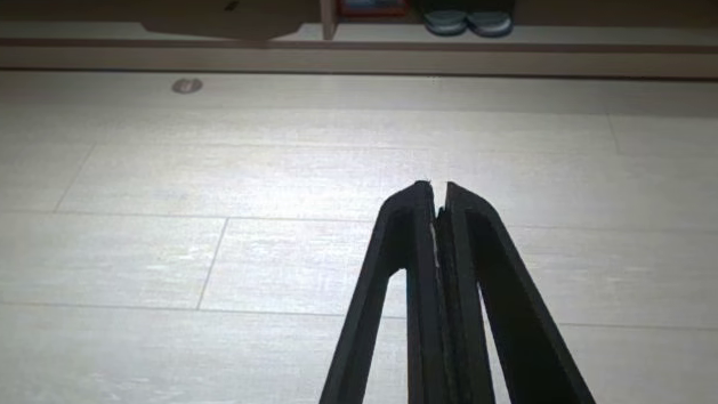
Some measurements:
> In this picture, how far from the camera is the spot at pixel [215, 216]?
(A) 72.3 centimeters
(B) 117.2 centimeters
B
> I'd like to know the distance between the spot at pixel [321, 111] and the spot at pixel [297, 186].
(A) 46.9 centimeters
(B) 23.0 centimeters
B
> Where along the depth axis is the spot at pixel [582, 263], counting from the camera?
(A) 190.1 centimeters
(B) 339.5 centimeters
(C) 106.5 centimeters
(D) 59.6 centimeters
C
